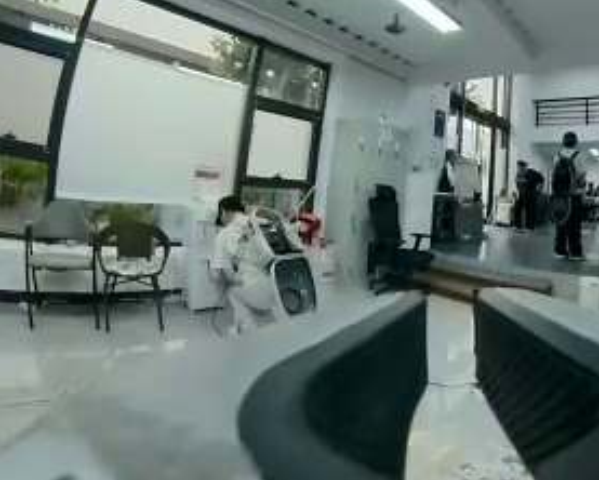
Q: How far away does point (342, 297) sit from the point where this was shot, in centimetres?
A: 330.2 centimetres
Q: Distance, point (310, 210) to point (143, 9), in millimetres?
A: 2652 millimetres
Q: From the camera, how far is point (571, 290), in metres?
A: 2.599 metres
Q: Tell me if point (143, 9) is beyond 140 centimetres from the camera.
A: Yes
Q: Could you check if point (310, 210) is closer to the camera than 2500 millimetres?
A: No
